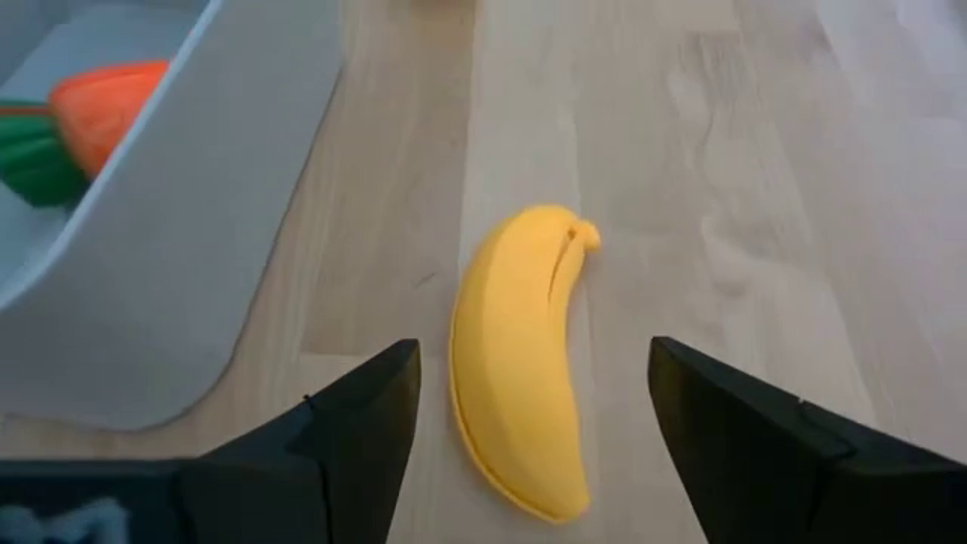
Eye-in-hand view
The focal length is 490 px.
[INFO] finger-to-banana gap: 0.017 metres
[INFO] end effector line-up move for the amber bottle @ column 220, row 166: Amber bottle not visible
